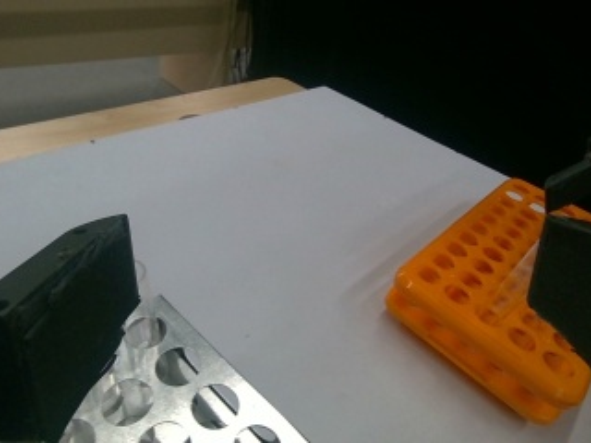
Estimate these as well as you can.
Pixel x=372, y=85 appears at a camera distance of 1.354 metres.
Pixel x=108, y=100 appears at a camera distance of 1.921 metres.
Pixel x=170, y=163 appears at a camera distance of 0.414 metres.
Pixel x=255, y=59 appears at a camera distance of 1.489 metres.
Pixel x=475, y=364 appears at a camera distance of 0.259 metres.
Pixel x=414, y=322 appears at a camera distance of 0.280 metres.
